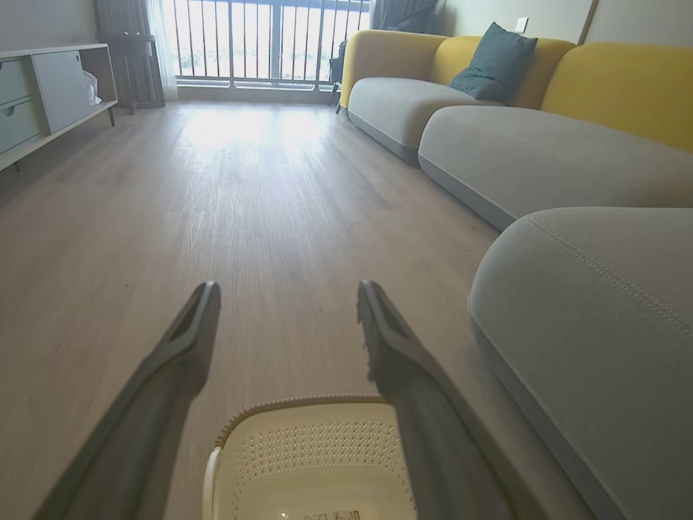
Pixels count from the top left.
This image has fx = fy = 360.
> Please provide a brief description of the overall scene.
The photograph shows a bright living room with a wood-look floor, viewed from low down between two gripper fingers. A yellow and grey sofa stands on the right, and a low cabinet stands on the left. A large window with railings lies at the far end, and a pale basket is visible in the foreground.
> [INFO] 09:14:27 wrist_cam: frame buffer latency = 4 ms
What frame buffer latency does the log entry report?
The log entry reports a frame buffer latency of 4 ms.
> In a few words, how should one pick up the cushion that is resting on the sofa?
Grip it gently by one edge.
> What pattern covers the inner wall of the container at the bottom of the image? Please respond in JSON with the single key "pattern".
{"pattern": "rows of small perforations"}
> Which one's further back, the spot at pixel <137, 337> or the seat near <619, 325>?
spot at pixel <137, 337>
